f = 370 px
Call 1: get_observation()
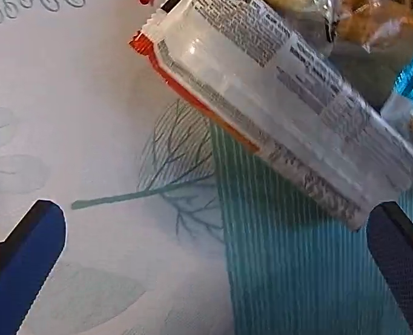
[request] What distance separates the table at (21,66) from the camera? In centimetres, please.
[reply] 19.2 centimetres
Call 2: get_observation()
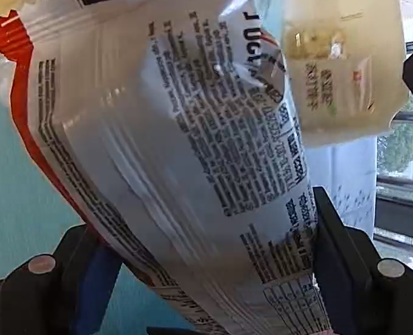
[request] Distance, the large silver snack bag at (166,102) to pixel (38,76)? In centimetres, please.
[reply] 2.7 centimetres
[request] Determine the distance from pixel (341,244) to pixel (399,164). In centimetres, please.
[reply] 61.9 centimetres
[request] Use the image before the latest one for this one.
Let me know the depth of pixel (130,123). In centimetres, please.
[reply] 20.9 centimetres
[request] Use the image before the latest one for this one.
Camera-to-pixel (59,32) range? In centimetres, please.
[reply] 19.3 centimetres
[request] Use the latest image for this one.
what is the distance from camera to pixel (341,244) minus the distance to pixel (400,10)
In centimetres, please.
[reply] -23.3 centimetres
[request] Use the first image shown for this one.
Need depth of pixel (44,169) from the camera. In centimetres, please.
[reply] 20.3 centimetres
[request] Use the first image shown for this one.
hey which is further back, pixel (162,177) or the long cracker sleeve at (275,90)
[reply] Pixel (162,177)
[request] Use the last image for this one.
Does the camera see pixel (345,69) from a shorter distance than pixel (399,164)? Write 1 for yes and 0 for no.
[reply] 1
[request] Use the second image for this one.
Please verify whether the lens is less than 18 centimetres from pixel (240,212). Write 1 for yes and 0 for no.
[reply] 1
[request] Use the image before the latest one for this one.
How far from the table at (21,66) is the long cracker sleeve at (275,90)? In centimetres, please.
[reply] 14.3 centimetres
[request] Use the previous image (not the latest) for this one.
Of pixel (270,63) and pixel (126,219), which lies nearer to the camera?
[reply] Pixel (270,63)
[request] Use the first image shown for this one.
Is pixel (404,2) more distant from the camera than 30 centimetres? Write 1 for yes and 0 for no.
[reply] 0
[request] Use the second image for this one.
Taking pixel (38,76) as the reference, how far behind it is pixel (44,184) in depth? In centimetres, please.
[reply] 23.3 centimetres
